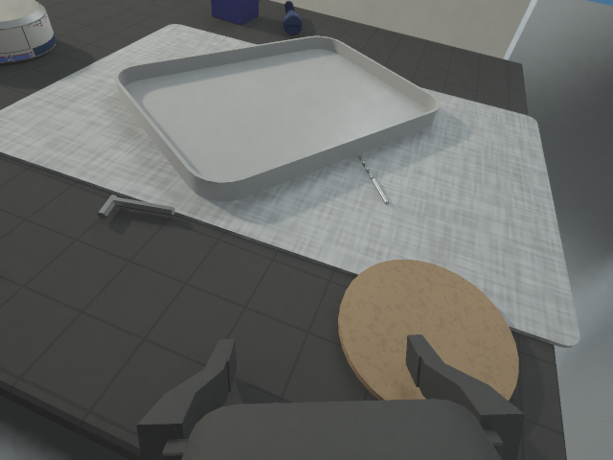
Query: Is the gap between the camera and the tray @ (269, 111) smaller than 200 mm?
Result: no
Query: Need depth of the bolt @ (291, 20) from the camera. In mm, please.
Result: About 450 mm.
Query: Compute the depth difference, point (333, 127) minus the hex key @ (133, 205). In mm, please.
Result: Something like 89 mm.
